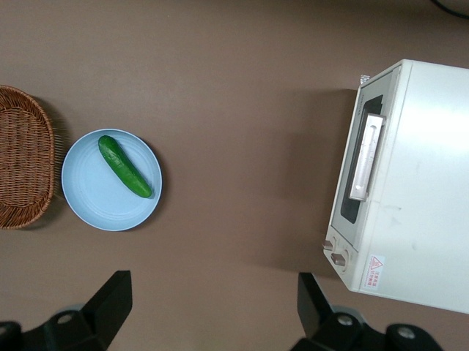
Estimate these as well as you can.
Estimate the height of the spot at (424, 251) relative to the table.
~210 millimetres.
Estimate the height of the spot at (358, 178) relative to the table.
~190 millimetres.
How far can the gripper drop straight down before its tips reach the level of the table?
~481 millimetres.
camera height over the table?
~630 millimetres.
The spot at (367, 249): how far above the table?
~208 millimetres.
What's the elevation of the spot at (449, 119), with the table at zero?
~207 millimetres.
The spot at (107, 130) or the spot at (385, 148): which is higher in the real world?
The spot at (385, 148).
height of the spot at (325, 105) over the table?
~0 millimetres.
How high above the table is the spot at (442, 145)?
~208 millimetres.
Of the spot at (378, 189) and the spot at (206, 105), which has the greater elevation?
The spot at (378, 189).
